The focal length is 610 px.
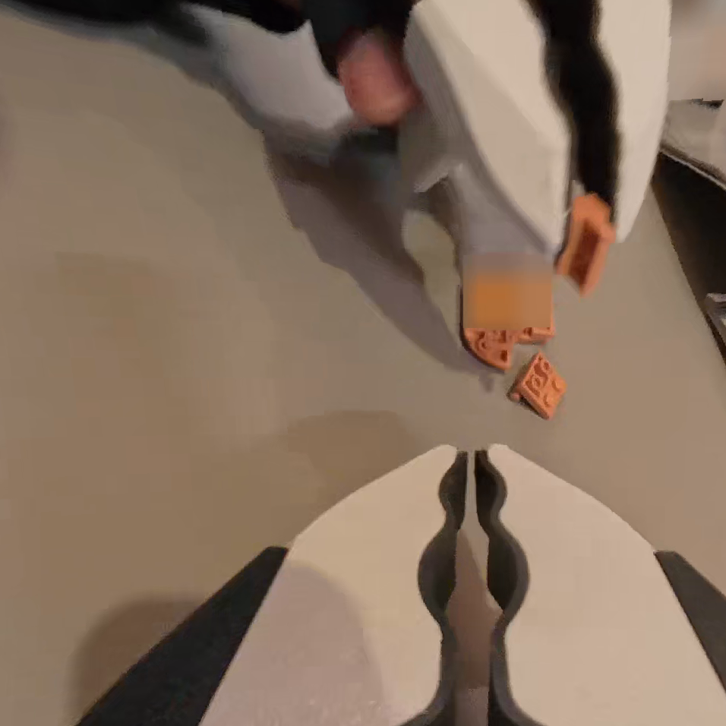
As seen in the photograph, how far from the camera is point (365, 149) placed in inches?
10.64

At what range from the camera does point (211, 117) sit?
0.884ft

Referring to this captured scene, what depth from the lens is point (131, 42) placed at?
28.9cm

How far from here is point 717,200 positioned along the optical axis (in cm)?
28.1

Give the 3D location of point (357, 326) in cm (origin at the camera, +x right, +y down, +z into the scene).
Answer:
(0.0, -0.9, 21.6)

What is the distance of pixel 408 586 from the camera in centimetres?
8.3

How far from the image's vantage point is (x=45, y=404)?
0.616ft

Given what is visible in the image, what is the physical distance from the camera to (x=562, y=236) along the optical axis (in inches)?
5.65

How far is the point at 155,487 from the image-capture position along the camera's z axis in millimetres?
175

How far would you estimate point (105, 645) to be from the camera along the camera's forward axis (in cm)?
14.8

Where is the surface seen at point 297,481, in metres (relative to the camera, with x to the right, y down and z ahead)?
(-0.017, 0.036, 0.179)
